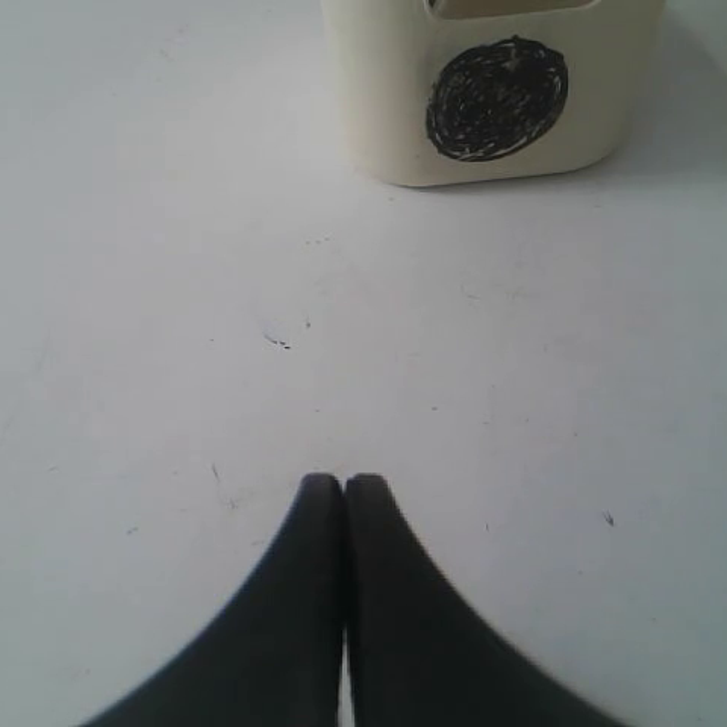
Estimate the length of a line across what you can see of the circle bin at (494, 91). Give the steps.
Physical size ≈ 14.5 cm
Edges: (340, 93), (635, 93)
Size in pixels = 635 − 340 = 295 px
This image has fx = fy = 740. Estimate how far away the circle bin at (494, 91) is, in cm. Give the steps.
Depth = focal length × physical size ÷ size in pixels = 740 × 14.5 ÷ 295 = 36.4 cm
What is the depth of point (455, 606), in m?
0.08
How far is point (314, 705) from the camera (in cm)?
6.1
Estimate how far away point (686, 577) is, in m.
0.23
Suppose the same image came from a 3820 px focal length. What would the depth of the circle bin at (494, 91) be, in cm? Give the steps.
Depth = focal length × physical size ÷ size in pixels = 3820 × 14.5 ÷ 295 = 187.8 cm
